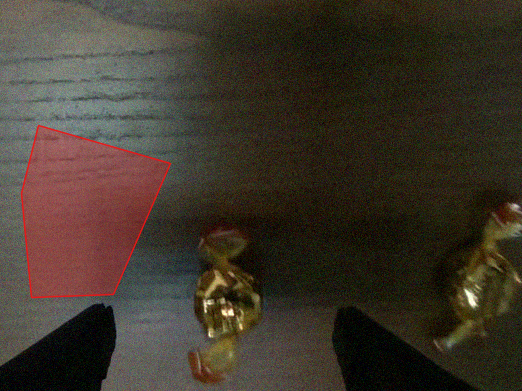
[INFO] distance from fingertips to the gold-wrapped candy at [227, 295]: 0.9 centimetres.
